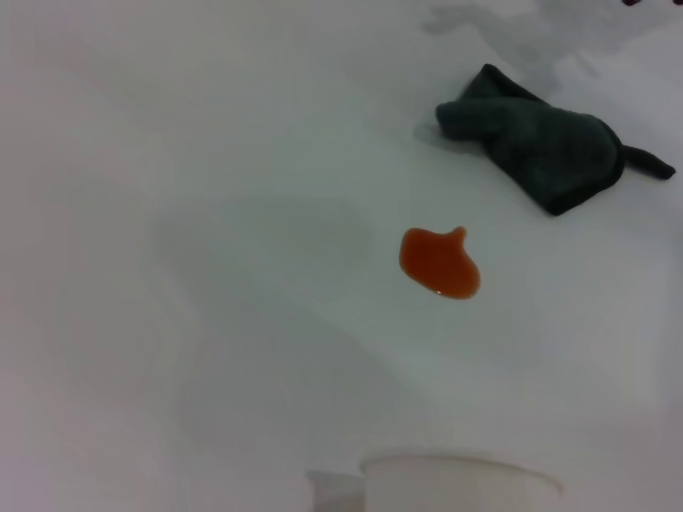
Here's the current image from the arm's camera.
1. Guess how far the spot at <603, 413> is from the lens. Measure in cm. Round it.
Roughly 33 cm from the viewpoint.
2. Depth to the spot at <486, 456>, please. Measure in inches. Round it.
Close to 11 in.
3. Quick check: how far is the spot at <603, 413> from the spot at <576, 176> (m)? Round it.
That's roughly 0.15 m.
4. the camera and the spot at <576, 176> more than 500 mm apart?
No
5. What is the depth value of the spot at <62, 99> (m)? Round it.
0.32 m, roughly.
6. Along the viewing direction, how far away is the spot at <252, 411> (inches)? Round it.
It's about 10 in away.
